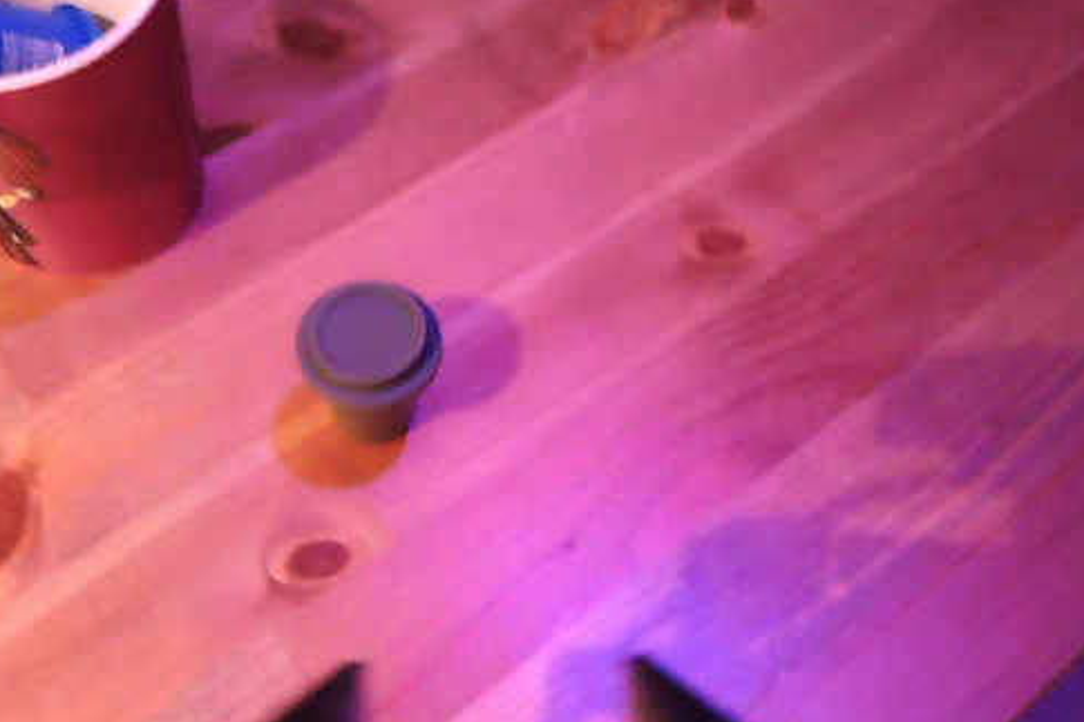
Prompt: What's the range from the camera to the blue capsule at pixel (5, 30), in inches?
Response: approx. 10.4 in

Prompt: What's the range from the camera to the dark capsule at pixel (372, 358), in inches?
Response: approx. 9.6 in

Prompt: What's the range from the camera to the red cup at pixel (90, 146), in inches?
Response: approx. 9.8 in

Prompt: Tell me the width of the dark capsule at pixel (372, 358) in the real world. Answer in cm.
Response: approx. 3.4 cm

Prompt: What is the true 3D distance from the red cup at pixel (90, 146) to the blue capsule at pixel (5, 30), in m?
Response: approx. 0.048 m

